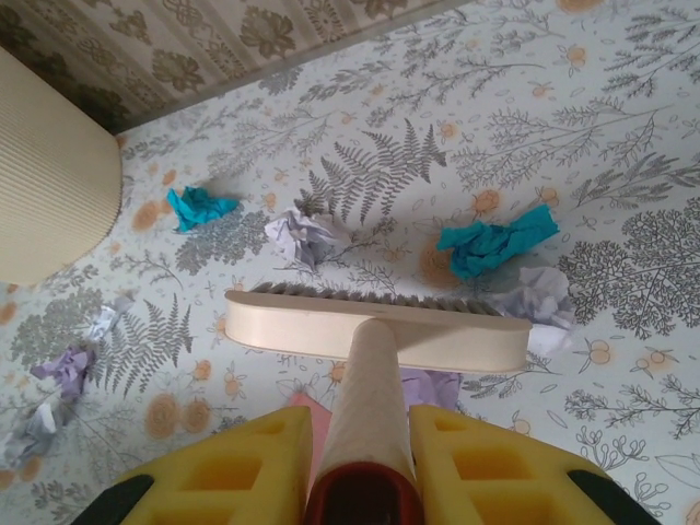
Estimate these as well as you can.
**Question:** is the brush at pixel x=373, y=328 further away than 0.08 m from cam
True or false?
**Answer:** true

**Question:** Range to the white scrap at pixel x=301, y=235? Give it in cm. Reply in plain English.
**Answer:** The camera is separated from the white scrap at pixel x=301, y=235 by 35.7 cm.

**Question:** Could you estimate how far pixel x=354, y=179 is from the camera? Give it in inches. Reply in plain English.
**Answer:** Pixel x=354, y=179 sits 15.6 in from the camera.

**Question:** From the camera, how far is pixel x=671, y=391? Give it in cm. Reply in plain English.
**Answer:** Looking through the camera, pixel x=671, y=391 is about 24.5 cm away.

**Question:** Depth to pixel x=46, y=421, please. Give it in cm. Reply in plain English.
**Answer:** The camera is separated from pixel x=46, y=421 by 41.5 cm.

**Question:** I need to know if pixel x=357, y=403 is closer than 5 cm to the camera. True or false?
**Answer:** false

